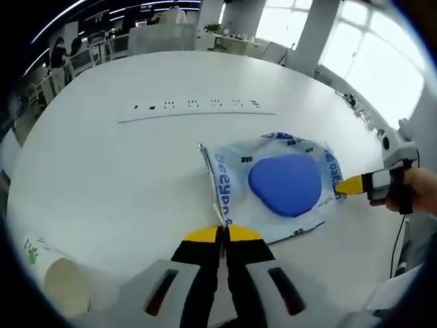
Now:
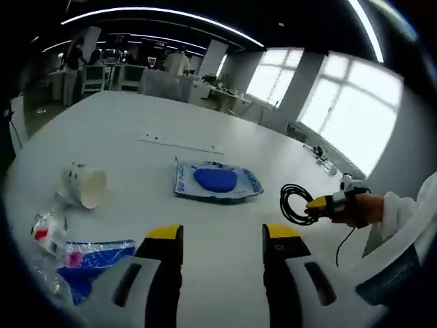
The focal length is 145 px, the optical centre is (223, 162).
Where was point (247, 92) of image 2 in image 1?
[257, 36]
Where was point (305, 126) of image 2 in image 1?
[329, 70]
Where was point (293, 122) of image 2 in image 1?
[317, 66]
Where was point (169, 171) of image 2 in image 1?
[195, 183]
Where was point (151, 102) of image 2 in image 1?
[146, 60]
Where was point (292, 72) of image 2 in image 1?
[305, 13]
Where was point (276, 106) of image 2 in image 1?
[293, 49]
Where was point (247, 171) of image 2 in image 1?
[329, 151]
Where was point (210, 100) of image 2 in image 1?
[217, 49]
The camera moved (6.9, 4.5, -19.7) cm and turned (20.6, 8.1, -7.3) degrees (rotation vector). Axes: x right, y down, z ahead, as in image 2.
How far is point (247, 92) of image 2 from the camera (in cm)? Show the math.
Same point in image 1: (257, 36)
Lens distortion: too large to triangulate
Depth by eye: about 416.0 cm
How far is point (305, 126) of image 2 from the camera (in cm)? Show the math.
Same point in image 1: (329, 70)
Lens distortion: too large to triangulate
Depth by eye: about 231.2 cm
